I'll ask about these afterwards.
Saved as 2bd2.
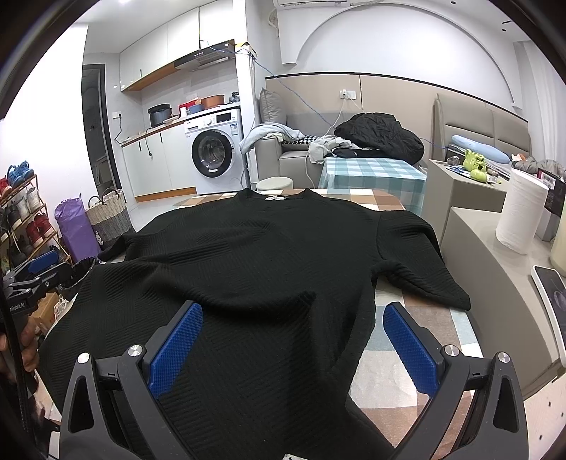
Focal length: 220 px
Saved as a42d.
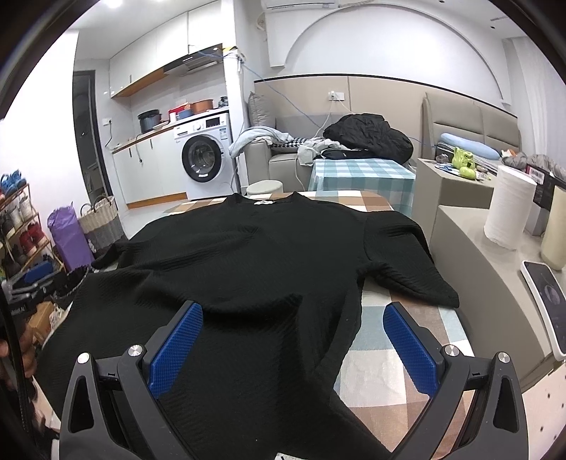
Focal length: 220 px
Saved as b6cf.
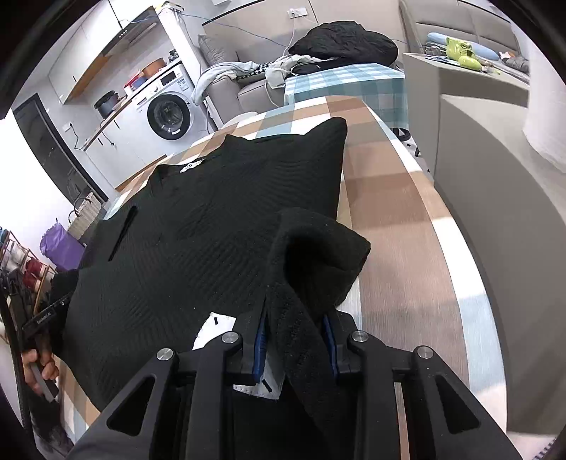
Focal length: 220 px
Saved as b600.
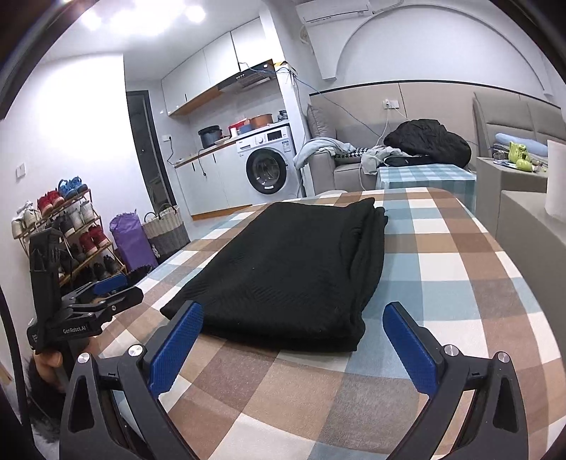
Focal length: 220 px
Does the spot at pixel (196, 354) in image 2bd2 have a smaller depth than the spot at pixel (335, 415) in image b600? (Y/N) N
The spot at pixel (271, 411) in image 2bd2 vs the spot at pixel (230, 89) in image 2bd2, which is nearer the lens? the spot at pixel (271, 411) in image 2bd2
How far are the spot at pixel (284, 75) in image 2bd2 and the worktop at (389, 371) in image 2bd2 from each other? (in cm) 268.3 centimeters
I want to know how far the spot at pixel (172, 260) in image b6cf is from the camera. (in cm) 18.5 centimeters
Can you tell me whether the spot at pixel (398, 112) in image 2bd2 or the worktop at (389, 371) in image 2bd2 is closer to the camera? the worktop at (389, 371) in image 2bd2
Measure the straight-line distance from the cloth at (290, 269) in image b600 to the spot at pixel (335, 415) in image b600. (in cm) 17.1 centimeters
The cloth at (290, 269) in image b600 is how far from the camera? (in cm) 25.6 centimeters
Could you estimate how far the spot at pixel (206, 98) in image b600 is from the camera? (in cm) 218.5 centimeters
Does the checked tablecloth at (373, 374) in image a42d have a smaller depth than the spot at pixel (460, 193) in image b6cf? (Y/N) Y
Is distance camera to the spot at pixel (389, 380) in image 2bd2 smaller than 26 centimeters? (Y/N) Y
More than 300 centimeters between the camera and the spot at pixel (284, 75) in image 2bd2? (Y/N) N
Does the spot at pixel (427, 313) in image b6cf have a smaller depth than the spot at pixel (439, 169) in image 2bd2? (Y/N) Y
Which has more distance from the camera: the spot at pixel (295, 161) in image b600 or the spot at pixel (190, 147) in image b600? the spot at pixel (190, 147) in image b600
